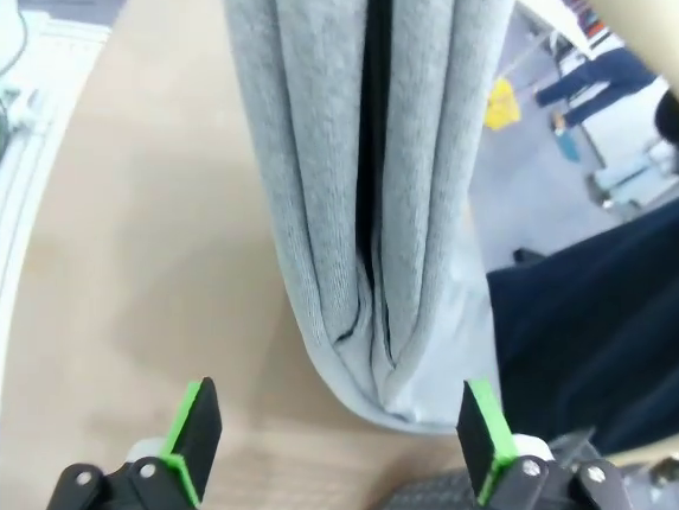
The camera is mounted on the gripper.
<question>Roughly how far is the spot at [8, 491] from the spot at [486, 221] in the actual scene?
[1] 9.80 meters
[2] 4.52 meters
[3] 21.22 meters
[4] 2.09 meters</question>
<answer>4</answer>
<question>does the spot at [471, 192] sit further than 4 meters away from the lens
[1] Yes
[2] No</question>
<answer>2</answer>
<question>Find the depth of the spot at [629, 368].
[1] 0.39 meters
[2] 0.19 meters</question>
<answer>1</answer>
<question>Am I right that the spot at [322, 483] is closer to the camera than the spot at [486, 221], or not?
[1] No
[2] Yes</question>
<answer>2</answer>
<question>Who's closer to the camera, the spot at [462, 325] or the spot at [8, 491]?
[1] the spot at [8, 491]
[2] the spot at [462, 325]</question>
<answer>1</answer>
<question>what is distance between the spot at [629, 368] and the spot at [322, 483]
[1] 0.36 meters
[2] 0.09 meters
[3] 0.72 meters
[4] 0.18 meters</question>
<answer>1</answer>
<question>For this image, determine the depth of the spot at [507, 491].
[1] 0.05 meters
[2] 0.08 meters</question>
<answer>2</answer>
